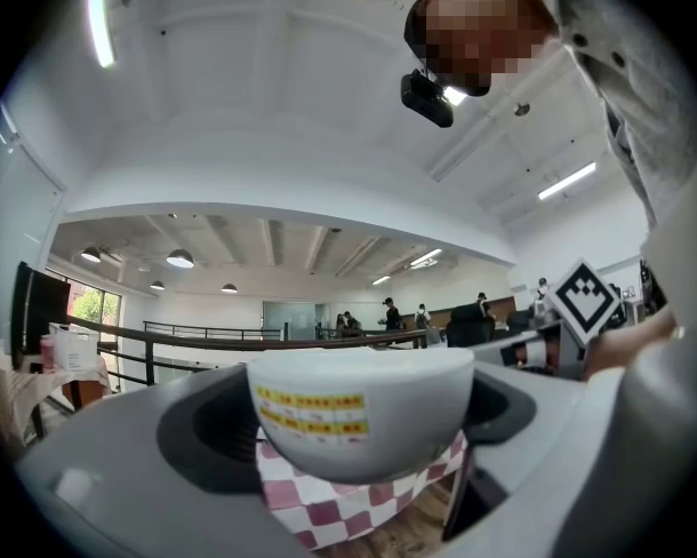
Prompt: Determine whether the spot at pixel [221, 159] or the spot at pixel [269, 291] is closer to the camera.
Response: the spot at pixel [221, 159]

Prompt: Checking: how far is the spot at pixel [334, 143] from my camera right now in meters?
Response: around 1.98 m

Prompt: Range to the spot at pixel [373, 174] in meters?
Response: around 2.06 m

Prompt: Give me the range from the camera to the spot at pixel [486, 264]. Give it in meters.
Response: around 4.16 m

Prompt: Depth to the spot at pixel [447, 229], please. Give it in meters.
Response: around 2.31 m

Prompt: Camera-to-spot at pixel [281, 180] range in meters?
Response: around 1.58 m

Prompt: Determine the distance from the spot at pixel [281, 180] to the spot at pixel [221, 159]. Give it in meters.
Response: around 0.76 m

